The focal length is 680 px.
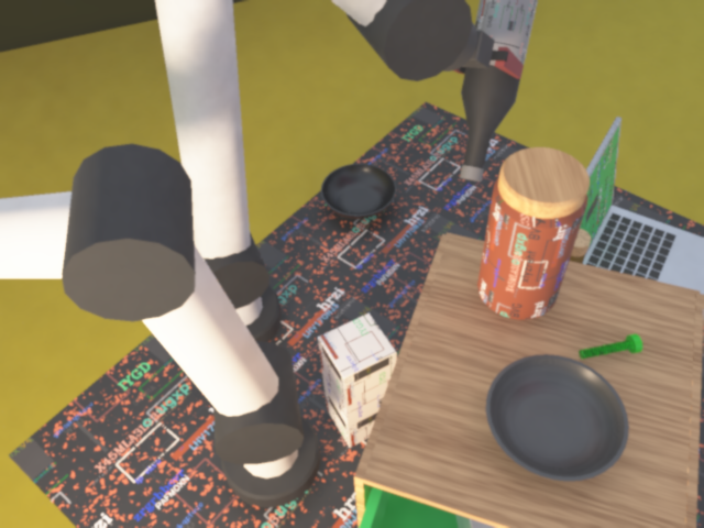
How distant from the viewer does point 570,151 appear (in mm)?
2631

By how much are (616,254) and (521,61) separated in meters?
0.409

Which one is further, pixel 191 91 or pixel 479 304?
pixel 191 91

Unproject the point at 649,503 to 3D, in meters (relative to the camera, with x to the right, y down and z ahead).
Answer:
(0.206, 0.165, 0.471)

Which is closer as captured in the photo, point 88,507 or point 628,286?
point 628,286

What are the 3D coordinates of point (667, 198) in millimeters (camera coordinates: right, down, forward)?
(1134, -236, 2449)

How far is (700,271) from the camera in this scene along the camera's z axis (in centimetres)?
111.8

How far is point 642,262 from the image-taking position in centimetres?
113.3

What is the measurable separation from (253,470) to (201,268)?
380mm

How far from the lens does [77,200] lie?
54.5 cm

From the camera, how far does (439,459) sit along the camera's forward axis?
0.497 m

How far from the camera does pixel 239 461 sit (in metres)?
0.806

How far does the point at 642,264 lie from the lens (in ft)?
3.708

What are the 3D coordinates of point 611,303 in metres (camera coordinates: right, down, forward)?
(0.221, 0.033, 0.581)

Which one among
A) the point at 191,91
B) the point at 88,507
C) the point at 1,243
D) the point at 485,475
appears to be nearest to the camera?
the point at 485,475

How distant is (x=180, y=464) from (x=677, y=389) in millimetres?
670

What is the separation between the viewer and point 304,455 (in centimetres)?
91.1

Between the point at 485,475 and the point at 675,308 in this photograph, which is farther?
the point at 675,308

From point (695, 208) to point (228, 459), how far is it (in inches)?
84.94

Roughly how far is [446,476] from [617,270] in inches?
29.54

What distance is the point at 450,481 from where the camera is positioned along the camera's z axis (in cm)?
48.6

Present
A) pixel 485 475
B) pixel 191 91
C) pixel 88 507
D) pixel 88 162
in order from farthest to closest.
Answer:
pixel 88 507 > pixel 191 91 > pixel 88 162 > pixel 485 475

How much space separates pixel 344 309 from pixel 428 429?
602 millimetres
